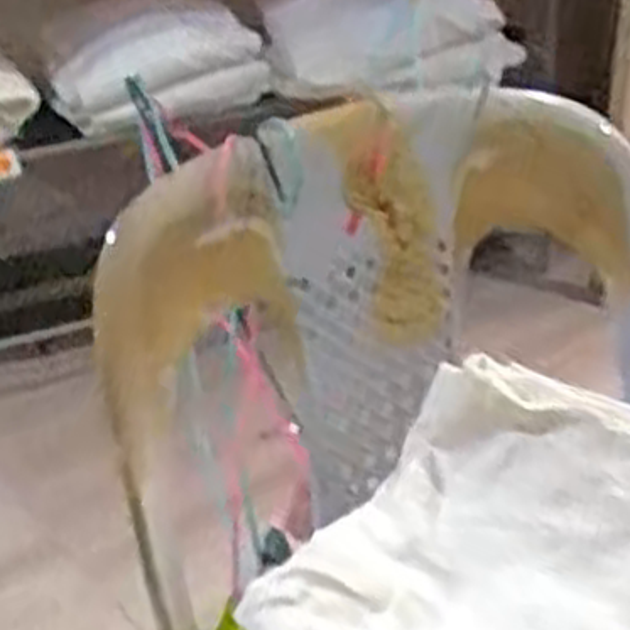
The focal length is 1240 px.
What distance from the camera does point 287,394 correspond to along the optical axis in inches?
30.30

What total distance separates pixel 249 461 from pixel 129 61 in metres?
1.188

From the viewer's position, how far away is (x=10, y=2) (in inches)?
70.77

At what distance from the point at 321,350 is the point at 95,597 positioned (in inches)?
7.98

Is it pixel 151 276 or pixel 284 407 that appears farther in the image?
pixel 284 407

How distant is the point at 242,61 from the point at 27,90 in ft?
1.075

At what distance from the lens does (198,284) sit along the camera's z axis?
2.274ft

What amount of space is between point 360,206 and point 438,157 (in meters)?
0.057

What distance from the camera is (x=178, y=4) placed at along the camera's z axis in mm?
1840

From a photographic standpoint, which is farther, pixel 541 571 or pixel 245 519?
pixel 245 519

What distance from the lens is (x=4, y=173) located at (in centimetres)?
173.5

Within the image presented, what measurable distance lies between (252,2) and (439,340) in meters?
1.161

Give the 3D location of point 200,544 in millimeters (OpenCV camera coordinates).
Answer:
(-67, 133, 716)

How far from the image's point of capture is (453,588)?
2.166 feet

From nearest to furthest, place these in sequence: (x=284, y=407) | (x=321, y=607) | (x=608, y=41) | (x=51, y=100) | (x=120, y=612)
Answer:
(x=321, y=607) < (x=120, y=612) < (x=284, y=407) < (x=51, y=100) < (x=608, y=41)

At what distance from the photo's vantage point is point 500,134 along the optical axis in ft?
2.612

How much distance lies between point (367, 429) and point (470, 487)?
0.380 ft

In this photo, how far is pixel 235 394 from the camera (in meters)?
0.733

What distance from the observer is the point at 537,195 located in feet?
2.646

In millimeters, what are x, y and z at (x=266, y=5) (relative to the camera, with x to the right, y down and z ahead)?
(-73, -464, 1843)

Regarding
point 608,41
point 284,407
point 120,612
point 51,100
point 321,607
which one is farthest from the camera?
point 608,41

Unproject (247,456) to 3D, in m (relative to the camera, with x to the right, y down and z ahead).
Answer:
(-0.041, 0.086, 0.750)

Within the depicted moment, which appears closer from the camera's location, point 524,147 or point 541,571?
point 541,571
